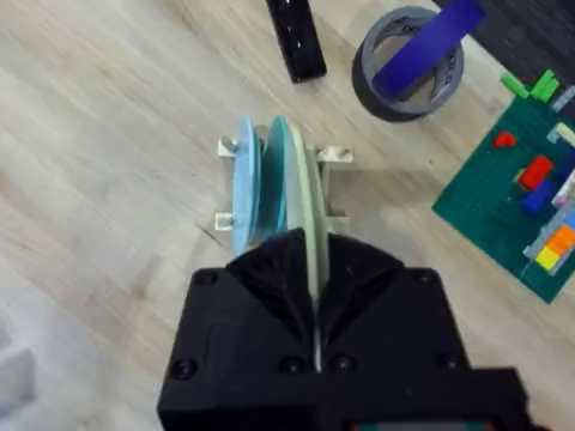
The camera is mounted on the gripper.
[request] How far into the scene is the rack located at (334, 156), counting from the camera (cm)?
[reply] Depth: 40.8 centimeters.
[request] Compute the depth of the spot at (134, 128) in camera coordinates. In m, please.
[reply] I'd say 0.416 meters.
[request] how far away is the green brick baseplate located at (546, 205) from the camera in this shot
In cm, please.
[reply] About 42.9 centimeters from the camera.
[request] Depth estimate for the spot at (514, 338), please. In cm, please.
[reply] It's 44.0 centimeters away.
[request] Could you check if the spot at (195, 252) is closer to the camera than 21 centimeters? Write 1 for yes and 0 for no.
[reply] 0
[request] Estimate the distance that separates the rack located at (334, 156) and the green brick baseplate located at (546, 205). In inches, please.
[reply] Just about 8.8 inches.
